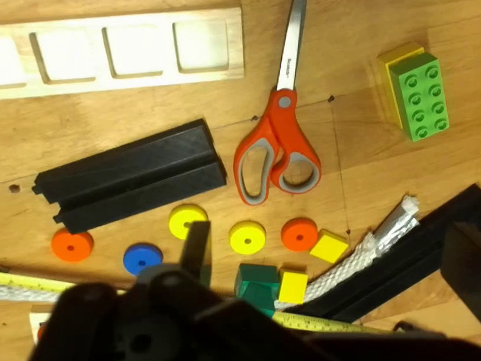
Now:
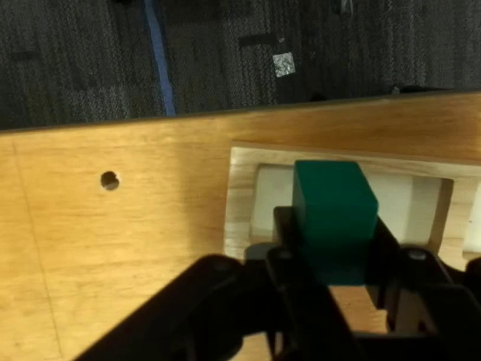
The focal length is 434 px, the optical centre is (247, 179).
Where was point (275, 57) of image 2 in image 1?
out of view
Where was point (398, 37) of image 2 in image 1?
out of view
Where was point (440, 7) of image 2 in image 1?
out of view
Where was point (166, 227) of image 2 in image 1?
out of view
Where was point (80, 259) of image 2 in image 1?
out of view
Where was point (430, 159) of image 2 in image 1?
[71, 17]
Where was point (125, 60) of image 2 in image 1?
out of view
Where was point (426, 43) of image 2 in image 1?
out of view
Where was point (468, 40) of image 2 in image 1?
out of view
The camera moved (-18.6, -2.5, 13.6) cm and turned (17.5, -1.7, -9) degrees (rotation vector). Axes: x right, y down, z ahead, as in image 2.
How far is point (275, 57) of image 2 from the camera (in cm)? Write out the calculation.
Same point in image 1: out of view, so can't triangulate
Depth ~ 103.7 cm
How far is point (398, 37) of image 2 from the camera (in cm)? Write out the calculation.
Same point in image 1: out of view, so can't triangulate
Depth ~ 103.3 cm
